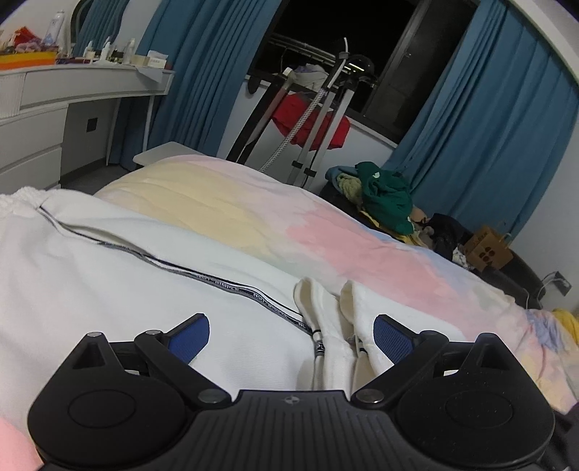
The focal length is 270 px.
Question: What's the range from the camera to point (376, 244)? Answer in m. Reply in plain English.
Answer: It's 0.57 m away.

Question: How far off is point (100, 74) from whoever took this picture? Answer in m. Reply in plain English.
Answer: Approximately 0.72 m.

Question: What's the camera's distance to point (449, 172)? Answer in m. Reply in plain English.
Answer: The camera is 1.57 m from point (449, 172).

